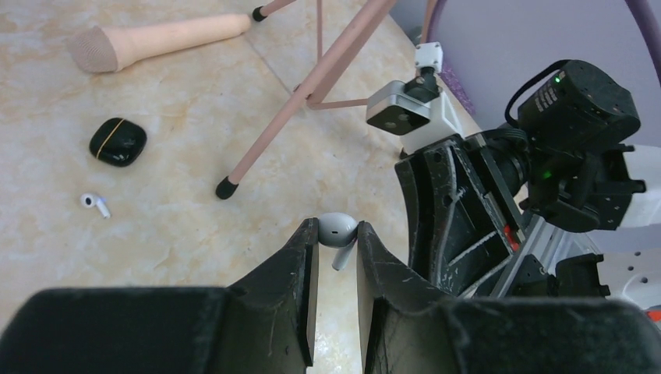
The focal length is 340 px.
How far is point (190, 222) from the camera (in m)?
0.373
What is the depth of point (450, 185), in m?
0.241
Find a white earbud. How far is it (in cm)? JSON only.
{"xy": [93, 200], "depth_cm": 33.2}
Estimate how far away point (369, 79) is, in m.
0.621
